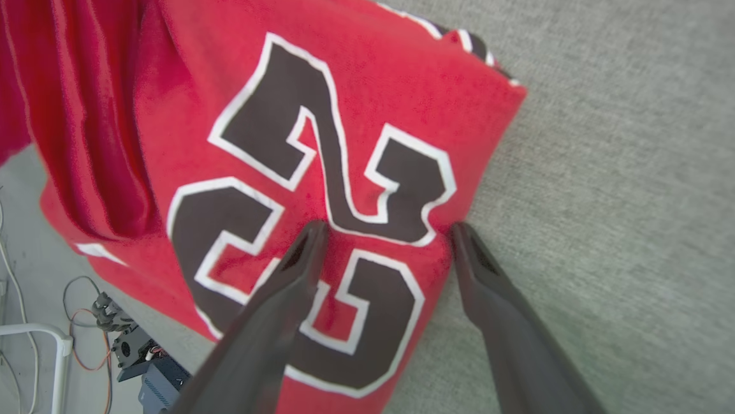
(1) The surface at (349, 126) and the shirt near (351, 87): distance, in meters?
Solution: 0.011 meters
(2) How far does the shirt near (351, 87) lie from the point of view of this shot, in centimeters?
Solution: 8.7 centimeters
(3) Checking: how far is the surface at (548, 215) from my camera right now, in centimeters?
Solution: 8.8 centimeters
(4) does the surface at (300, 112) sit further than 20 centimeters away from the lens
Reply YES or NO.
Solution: NO
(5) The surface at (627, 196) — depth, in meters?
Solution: 0.080 meters
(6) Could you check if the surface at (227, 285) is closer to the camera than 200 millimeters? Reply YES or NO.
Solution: YES
